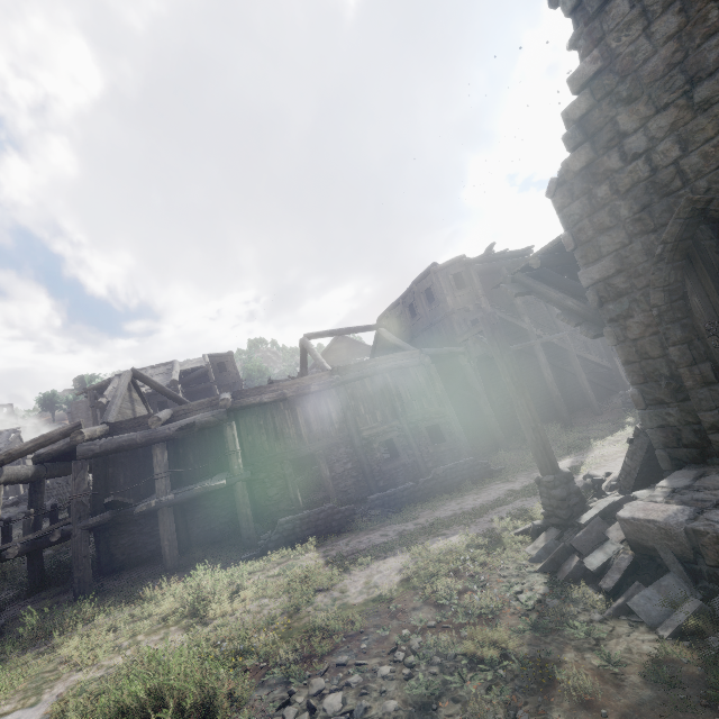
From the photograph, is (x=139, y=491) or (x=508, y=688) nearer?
(x=508, y=688)

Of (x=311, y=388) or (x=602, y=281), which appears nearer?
(x=602, y=281)

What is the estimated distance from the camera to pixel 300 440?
15234 mm

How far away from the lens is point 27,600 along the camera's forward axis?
11359 millimetres

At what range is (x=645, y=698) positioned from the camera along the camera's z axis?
3.45 meters

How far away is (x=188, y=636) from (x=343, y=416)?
10265mm

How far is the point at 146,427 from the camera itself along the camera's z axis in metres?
13.8

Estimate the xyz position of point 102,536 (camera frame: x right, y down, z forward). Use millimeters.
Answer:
(-8915, 6145, 12484)

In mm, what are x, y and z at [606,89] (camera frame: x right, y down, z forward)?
(4268, -4677, 6223)

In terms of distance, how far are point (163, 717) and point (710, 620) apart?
21.4 ft

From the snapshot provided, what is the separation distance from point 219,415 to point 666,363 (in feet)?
39.9

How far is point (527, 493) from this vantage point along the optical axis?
10070 millimetres

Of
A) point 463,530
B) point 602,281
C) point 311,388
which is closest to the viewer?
point 602,281

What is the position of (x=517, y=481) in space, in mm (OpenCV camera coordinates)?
(5070, 3915, 11547)

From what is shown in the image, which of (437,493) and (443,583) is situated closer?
(443,583)

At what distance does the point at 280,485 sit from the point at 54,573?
762cm

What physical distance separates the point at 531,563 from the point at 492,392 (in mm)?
15674

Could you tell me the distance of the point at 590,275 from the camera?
23.3 feet

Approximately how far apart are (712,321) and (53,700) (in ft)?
39.7

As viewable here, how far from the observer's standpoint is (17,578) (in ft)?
45.2

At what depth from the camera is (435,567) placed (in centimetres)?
686

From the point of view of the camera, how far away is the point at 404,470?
16.0 metres

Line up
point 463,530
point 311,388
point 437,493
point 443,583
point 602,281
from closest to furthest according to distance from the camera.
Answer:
point 443,583 → point 602,281 → point 463,530 → point 437,493 → point 311,388
